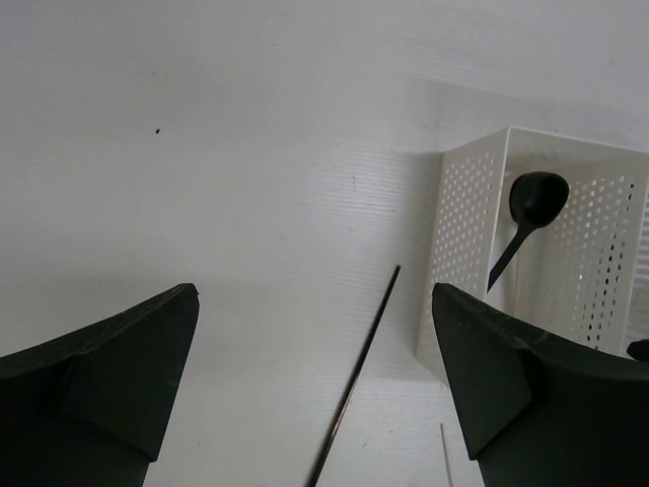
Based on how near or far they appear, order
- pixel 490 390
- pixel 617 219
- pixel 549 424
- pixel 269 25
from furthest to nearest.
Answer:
pixel 269 25 → pixel 617 219 → pixel 490 390 → pixel 549 424

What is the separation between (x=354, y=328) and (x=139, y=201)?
0.712 ft

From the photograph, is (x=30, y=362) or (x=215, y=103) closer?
(x=30, y=362)

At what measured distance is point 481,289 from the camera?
281 millimetres

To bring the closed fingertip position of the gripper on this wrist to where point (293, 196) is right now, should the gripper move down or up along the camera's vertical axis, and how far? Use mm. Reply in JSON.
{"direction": "up", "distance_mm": 63}

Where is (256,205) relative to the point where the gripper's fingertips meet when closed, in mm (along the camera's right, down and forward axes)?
(-56, -54, 196)

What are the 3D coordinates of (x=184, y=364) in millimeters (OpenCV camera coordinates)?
(-50, 40, 138)

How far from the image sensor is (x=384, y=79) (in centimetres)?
35.6

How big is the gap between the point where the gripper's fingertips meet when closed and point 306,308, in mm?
212

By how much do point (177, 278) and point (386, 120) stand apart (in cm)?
23.1

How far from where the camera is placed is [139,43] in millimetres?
323

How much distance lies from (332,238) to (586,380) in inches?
11.78

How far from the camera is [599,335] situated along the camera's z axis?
0.32 m

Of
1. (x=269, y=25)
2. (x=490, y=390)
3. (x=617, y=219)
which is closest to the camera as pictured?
(x=490, y=390)

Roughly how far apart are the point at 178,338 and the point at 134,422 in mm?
34

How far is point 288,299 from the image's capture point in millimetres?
354

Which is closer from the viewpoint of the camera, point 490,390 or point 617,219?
point 490,390

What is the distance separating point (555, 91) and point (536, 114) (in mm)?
29

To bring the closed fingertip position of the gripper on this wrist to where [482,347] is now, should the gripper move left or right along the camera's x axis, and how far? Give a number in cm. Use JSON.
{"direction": "right", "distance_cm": 4.6}

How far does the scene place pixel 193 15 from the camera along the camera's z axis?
32.8cm

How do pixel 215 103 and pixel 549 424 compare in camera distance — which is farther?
pixel 215 103

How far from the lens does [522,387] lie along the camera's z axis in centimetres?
8.2

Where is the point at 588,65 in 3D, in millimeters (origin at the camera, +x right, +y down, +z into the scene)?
(258, -181, 387)

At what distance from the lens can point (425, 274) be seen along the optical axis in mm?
373

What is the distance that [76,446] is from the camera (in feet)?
0.26

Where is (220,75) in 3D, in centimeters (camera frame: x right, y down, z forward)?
(-9.1, -14.7, 33.4)

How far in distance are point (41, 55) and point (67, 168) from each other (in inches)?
3.57
